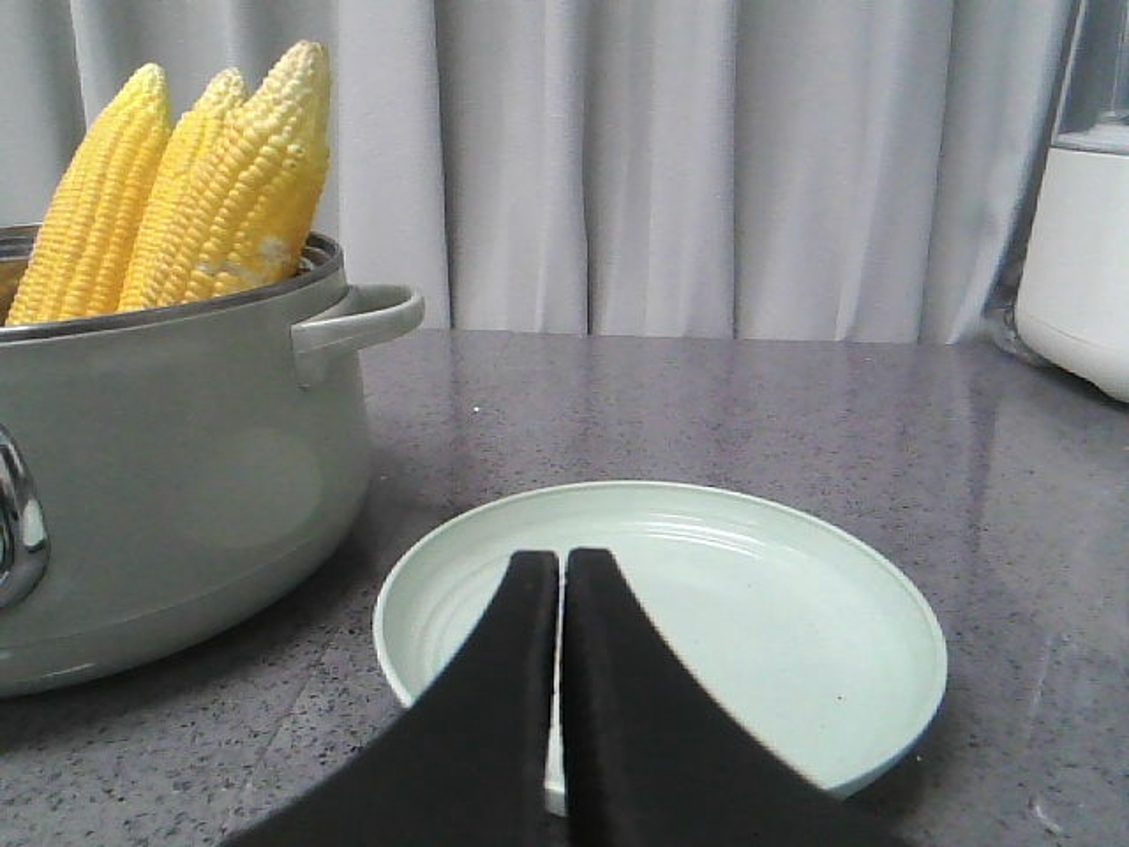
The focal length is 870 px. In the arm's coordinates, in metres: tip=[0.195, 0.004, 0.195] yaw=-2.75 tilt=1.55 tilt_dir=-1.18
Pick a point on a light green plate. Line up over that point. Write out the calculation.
Light green plate: pixel (808, 636)
Spot straight below the gripper: below the image
Error right in the image ≈ 0.092 m
Error up in the image ≈ 0.168 m
Image right, in the arm's axes = (cos(yaw), sin(yaw)) = (cos(-2.75), sin(-2.75)) = (-0.924, -0.382)
Image up, in the arm's axes = (-sin(yaw), cos(yaw)) = (0.382, -0.924)
Move = error right × image right + error up × image up = 0.092 × (-0.924, -0.382) + 0.168 × (0.382, -0.924) = (-0.021, -0.190) m
New position = tip + move = (0.195, 0.004) + (-0.021, -0.190) = (0.174, -0.186) m
Length of the move = √((-0.021)² + (-0.190)²) = 0.191 m
Already lined up (within 0.02 m)? 0.191 ≥ 0.02, so no
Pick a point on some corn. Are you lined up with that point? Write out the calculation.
Corn: pixel (83, 246)
Spot straight below the gripper: below the image
Error right in the image ≈ -0.219 m
Error up in the image ≈ 0.300 m
Image right, in the arm's axes = (cos(yaw), sin(yaw)) = (cos(-2.75), sin(-2.75)) = (-0.924, -0.382)
Image up, in the arm's axes = (-sin(yaw), cos(yaw)) = (0.382, -0.924)
Move = error right × image right + error up × image up = -0.219 × (-0.924, -0.382) + 0.300 × (0.382, -0.924) = (0.317, -0.194) m
New position = tip + move = (0.195, 0.004) + (0.317, -0.194) = (0.512, -0.190) m
Length of the move = √(0.317² + (-0.194)²) = 0.372 m
Lined up (within 0.02 m)? 0.372 ≥ 0.02, so no
